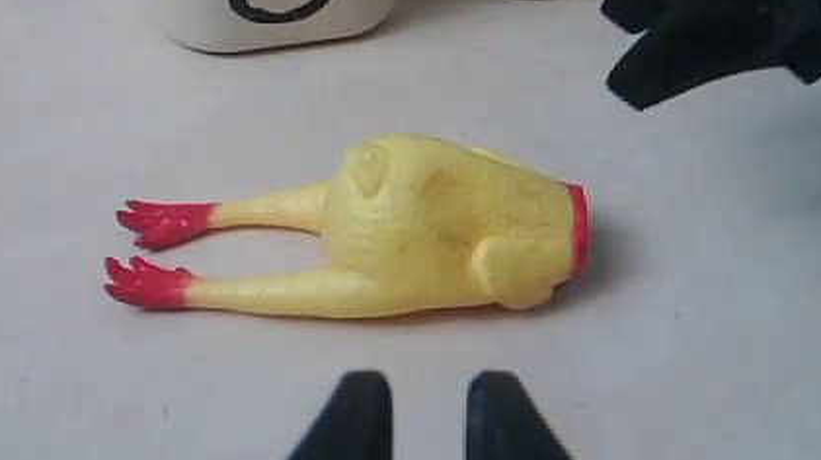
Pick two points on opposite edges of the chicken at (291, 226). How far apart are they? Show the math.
Actual span: about 22.8 cm
Endpoints: (127, 226), (587, 226)
Span in pixels = 587 - 127 = 460 px
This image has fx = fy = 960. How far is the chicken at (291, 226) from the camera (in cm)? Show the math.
Depth = focal length * actual span / span in pixels = 960 * 22.8 / 460 = 47.6 cm
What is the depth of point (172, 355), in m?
0.44
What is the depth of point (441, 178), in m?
0.44
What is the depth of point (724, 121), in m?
0.60
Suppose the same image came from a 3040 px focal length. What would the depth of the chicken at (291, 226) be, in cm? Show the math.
Depth = focal length * actual span / span in pixels = 3040 * 22.8 / 460 = 150.7 cm
